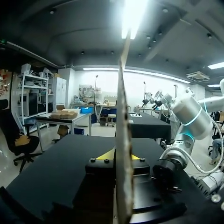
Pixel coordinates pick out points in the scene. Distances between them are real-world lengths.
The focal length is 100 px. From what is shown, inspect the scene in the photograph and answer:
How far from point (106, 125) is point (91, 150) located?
323.6 centimetres

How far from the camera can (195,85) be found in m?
3.78

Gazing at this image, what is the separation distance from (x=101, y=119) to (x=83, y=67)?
8.657ft

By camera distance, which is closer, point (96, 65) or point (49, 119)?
point (49, 119)

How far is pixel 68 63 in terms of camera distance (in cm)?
409.4

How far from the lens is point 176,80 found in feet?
15.18

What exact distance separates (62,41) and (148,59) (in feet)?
11.87

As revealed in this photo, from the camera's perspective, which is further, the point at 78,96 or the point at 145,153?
the point at 78,96

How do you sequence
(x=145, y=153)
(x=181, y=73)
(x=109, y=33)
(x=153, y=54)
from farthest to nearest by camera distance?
(x=181, y=73), (x=153, y=54), (x=109, y=33), (x=145, y=153)

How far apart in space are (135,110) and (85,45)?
3.50 metres

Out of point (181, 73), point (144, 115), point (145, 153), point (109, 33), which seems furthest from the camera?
point (181, 73)

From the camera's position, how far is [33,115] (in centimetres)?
214.3

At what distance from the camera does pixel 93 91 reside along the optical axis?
4.71 m

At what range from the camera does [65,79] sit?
158.40 inches

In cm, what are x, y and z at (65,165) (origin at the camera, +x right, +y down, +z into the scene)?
(-20.7, 23.5, 35.2)

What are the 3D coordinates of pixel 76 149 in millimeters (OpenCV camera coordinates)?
(-208, 214, 510)

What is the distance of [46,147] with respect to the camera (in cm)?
161.8

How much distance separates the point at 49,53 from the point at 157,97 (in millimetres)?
3790

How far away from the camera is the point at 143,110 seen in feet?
12.34

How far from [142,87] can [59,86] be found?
3.82 meters

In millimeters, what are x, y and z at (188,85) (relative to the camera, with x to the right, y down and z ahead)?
(4607, -1632, 4462)

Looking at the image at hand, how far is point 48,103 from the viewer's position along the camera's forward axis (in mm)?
3030

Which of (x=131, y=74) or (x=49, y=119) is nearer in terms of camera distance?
(x=49, y=119)
